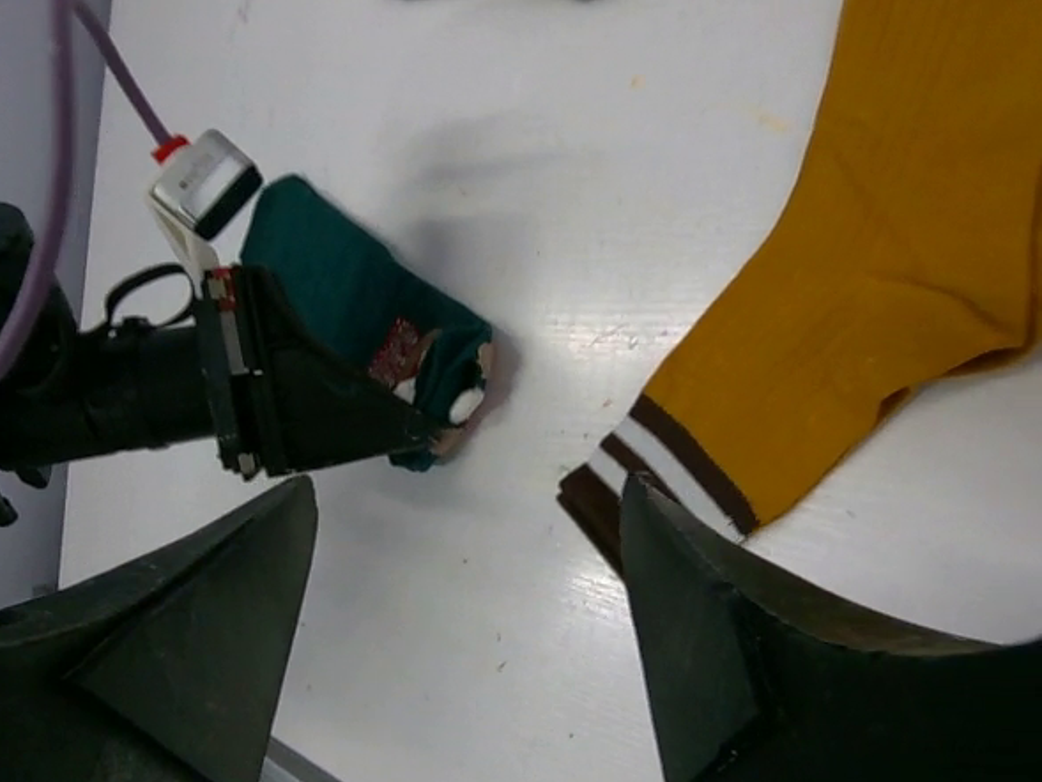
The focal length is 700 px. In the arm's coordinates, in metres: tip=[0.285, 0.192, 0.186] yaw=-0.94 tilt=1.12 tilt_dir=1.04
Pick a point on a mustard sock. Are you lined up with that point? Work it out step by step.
Mustard sock: at (901, 237)
Going straight down, the gripper lands at: (744, 488)
Gap right in the image: about 0.060 m
Gap up in the image: about 0.087 m
Image right, in the arm's axes = (cos(yaw), sin(yaw)) = (cos(-0.94), sin(-0.94)) = (0.590, -0.808)
Image up, in the arm's axes = (-sin(yaw), cos(yaw)) = (0.808, 0.590)
Move = gap right * image right + gap up * image up = 0.060 * (0.590, -0.808) + 0.087 * (0.808, 0.590) = (0.106, 0.003) m
New position = tip + move = (0.285, 0.192) + (0.106, 0.003) = (0.391, 0.195) m
Length of the move = sqrt(0.106^2 + 0.003^2) = 0.106 m
Lined up (within 0.02 m)? 0.106 >= 0.02, so no
